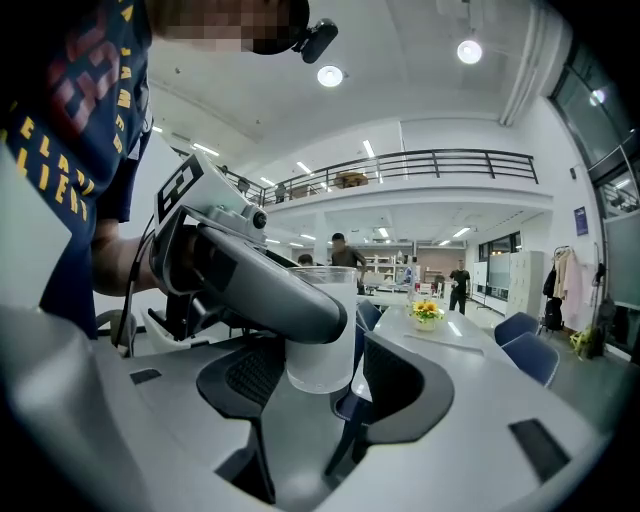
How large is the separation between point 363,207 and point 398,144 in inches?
134.95

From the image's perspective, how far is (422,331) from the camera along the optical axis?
730 millimetres

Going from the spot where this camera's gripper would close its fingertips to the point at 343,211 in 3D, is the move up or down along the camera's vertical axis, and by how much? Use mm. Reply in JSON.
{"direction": "up", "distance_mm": 1153}

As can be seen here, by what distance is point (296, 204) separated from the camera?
3.798 metres

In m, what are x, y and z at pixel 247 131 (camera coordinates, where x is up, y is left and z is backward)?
(4.551, 2.632, -4.145)

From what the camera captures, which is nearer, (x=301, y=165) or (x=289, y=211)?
(x=289, y=211)

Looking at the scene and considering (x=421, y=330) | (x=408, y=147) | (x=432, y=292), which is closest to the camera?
(x=421, y=330)

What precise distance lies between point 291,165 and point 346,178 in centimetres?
396.2

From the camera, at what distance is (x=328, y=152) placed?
17.220ft

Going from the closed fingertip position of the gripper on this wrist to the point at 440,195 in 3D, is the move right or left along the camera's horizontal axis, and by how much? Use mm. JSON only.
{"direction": "right", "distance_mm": 2274}

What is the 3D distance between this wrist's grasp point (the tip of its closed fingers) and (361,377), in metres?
0.492

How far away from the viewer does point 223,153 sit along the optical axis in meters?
5.111

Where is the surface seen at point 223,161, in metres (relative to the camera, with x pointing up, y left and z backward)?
(4.520, 4.541, -5.602)

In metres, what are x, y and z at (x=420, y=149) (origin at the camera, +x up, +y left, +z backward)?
(2.603, -2.372, -2.754)

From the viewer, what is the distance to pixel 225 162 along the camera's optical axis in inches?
223.00

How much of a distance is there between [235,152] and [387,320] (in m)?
7.645

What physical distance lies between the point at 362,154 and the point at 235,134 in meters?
4.888

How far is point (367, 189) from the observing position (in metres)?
2.909

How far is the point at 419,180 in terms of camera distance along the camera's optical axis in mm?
2424

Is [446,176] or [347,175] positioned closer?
[446,176]

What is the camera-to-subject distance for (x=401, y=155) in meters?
2.795

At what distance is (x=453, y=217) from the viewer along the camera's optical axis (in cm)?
330.9

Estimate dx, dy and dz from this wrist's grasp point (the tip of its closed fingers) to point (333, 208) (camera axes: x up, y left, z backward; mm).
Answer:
(1209, -295, -3279)

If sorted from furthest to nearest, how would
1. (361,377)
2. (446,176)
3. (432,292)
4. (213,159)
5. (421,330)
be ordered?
1. (213,159)
2. (432,292)
3. (446,176)
4. (421,330)
5. (361,377)

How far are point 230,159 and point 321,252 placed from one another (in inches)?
248.97

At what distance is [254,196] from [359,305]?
207.38 inches

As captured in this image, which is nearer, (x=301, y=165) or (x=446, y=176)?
(x=446, y=176)
